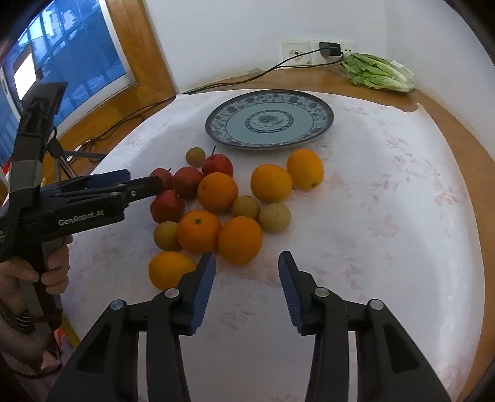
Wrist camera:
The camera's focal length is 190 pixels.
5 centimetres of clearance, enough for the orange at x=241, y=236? yes
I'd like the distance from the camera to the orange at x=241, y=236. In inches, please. The orange at x=241, y=236 sits about 5.0 inches away.
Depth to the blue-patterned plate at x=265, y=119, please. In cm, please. It's roughly 25.1 centimetres from the lens.
